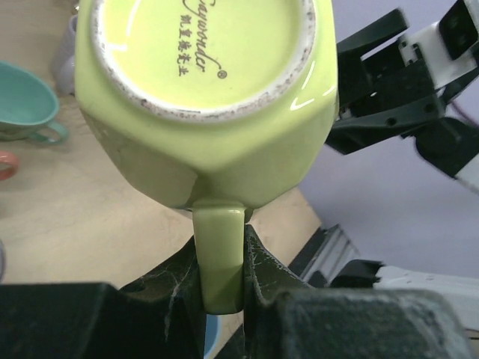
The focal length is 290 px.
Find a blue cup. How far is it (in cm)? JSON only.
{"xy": [28, 102], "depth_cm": 35.4}
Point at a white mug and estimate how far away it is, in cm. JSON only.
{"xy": [62, 65], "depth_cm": 41.1}
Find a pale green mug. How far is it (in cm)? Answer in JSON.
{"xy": [206, 97], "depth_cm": 6.8}
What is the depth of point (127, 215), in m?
0.398
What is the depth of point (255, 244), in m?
0.113
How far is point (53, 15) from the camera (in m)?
0.504
